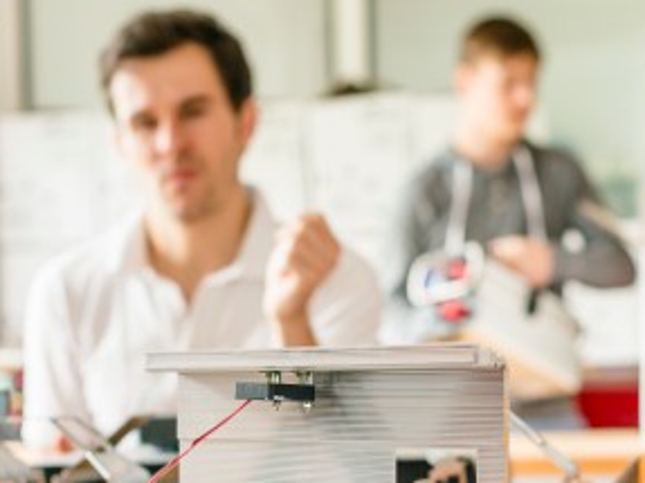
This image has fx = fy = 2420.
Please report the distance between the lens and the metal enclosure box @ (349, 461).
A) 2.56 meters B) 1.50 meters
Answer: B)
